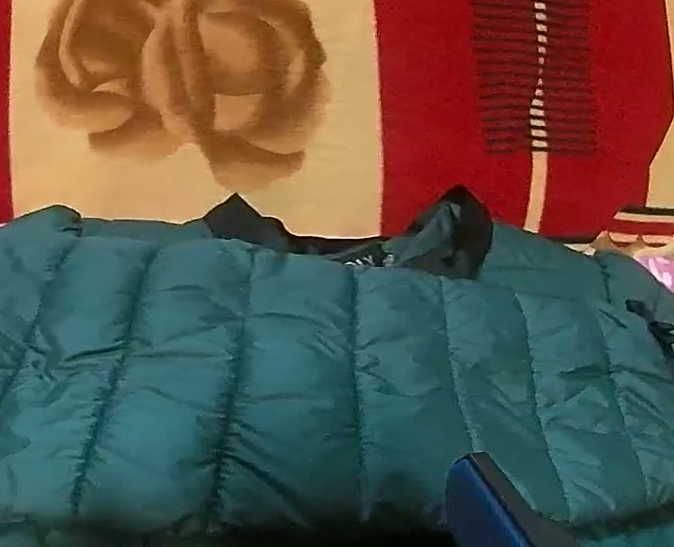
> Say whether the spot at pixel <348, 382> sits closer to the lens than the spot at pixel <64, 484> does.
No
> Which lies at the greater depth: the spot at pixel <518, 546> or the spot at pixel <347, 351>?
spot at pixel <347, 351>
> What's the camera depth reading for the spot at pixel <321, 534> (centimetres)? Just the number.
18.8
> Which one is closer to the lens, the spot at pixel <285, 111> or the spot at pixel <505, 416>, in this image?
spot at pixel <505, 416>
> Give me the direct distance from the spot at pixel <348, 382> to the spot at pixel <64, 484>. Use centimetres. Just the number.
11.9
